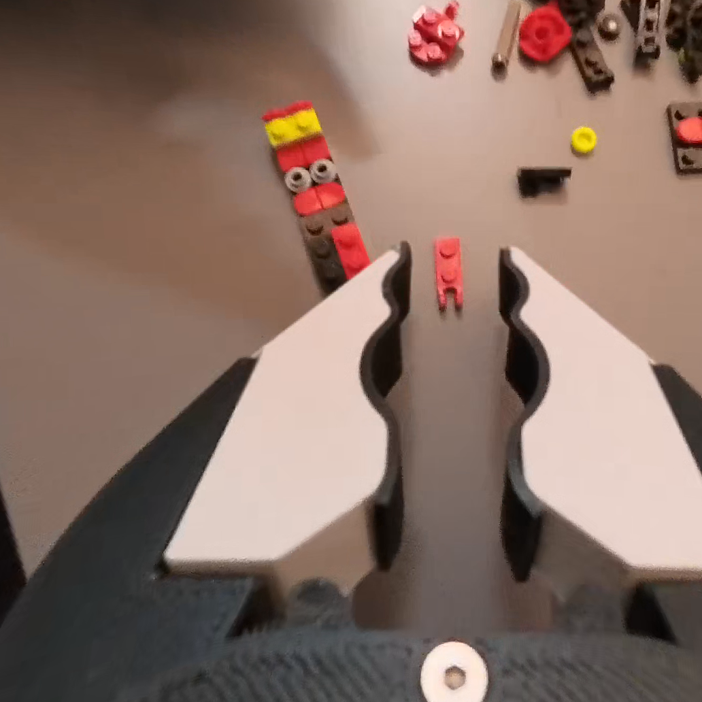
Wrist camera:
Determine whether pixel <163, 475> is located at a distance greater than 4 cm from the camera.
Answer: Yes
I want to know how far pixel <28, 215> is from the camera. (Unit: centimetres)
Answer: About 19.1 cm
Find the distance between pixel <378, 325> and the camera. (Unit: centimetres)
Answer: About 10.3 cm
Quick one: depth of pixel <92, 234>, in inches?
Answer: About 7.4 in
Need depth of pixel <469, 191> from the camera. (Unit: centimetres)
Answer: About 17.0 cm
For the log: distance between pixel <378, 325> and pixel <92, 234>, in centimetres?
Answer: About 12.3 cm
